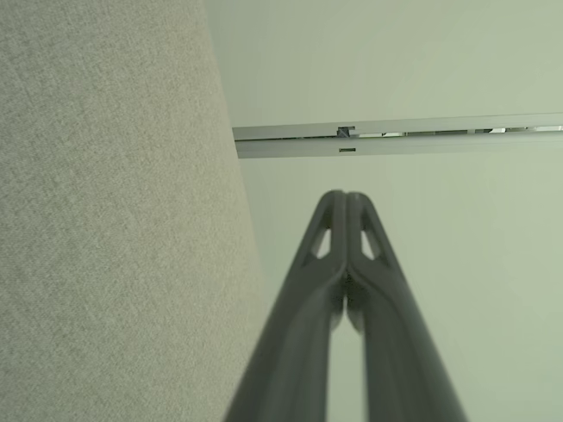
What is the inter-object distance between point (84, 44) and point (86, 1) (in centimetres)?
2.4

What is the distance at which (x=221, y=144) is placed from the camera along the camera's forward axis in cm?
43.2

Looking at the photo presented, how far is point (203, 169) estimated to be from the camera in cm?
38.1

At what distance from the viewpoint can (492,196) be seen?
0.88m

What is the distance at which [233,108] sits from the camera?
0.86 meters

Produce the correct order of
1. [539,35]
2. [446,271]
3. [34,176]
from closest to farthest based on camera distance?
[34,176] → [539,35] → [446,271]

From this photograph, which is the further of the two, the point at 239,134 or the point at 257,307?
the point at 239,134

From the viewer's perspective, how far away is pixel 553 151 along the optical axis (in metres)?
0.79

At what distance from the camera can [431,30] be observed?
2.324 feet

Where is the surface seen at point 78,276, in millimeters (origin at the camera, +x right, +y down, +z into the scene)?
(-104, 33, 231)

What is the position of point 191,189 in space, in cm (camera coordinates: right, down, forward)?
(-7.2, -1.9, 35.6)

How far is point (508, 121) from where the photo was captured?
77.6cm

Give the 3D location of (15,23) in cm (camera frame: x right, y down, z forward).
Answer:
(-11.5, -8.1, 18.6)

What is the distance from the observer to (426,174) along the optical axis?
0.87 m

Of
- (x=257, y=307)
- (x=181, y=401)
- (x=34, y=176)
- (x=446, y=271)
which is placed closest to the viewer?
(x=34, y=176)

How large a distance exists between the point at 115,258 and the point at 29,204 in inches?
2.70

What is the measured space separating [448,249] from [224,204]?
71.0cm

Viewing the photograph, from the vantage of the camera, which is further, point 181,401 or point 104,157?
point 181,401

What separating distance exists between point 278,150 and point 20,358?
743mm

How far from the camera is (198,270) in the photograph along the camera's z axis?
37.0 centimetres

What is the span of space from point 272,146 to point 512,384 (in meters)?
1.01

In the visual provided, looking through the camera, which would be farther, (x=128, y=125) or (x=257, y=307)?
(x=257, y=307)

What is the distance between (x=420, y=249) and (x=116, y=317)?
0.84 metres
